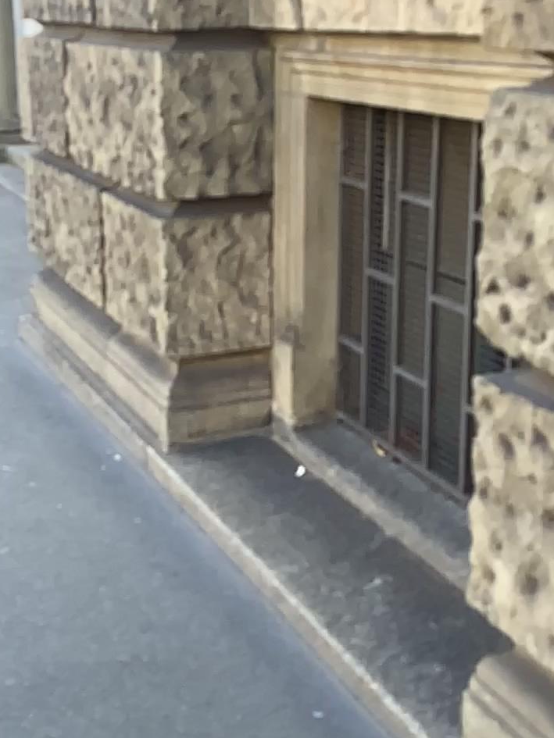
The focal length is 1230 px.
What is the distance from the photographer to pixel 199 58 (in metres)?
3.64

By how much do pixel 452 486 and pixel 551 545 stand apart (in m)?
1.25

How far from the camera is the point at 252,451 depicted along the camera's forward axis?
12.6 feet

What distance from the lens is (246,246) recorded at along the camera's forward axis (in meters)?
3.78

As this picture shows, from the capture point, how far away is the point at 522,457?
7.03ft

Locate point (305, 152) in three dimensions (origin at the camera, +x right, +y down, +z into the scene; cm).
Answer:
(9, -64, 361)

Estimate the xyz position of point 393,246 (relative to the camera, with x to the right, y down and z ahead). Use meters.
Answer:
(0.32, -0.34, 3.41)

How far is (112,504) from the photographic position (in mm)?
3711

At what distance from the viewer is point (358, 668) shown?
8.97 ft

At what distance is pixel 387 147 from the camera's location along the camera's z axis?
11.0 feet

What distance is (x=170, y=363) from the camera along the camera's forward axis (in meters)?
3.90

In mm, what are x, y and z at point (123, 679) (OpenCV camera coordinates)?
(-342, 687, 2794)

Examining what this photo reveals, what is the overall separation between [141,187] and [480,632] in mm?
1785

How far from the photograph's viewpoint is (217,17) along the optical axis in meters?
3.62
